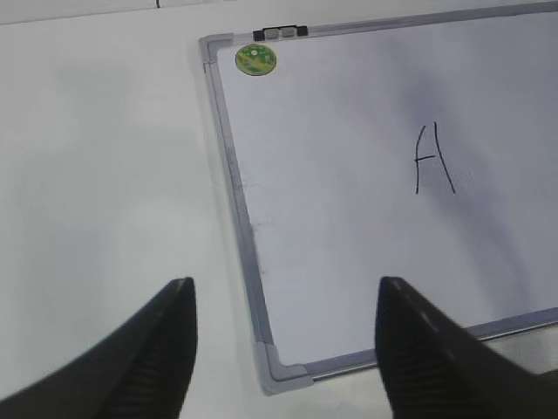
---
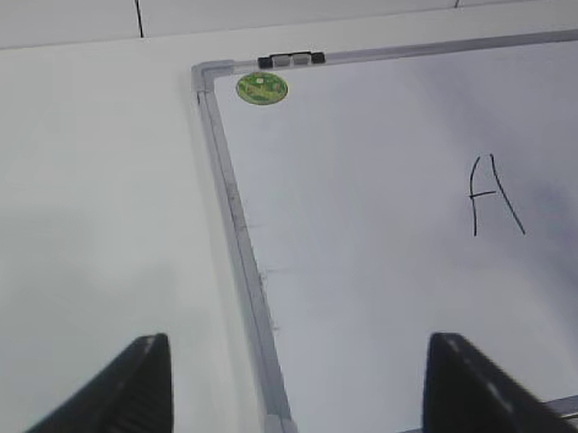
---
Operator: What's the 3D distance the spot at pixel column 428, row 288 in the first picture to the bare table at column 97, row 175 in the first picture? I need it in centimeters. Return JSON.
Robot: {"result_cm": 37.8}
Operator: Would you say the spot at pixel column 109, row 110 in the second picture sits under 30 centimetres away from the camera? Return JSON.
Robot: {"result": false}
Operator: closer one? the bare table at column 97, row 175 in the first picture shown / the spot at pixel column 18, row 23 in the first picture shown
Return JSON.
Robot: {"result": "bare table at column 97, row 175 in the first picture shown"}
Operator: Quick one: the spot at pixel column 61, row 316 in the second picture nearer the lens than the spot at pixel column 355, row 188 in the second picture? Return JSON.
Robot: {"result": true}
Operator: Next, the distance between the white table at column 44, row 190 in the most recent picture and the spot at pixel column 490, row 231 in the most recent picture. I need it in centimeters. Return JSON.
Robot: {"result_cm": 39.9}
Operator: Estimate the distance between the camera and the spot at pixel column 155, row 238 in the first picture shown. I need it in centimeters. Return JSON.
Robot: {"result_cm": 45.2}
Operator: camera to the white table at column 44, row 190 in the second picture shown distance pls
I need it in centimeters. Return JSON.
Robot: {"result_cm": 54.1}
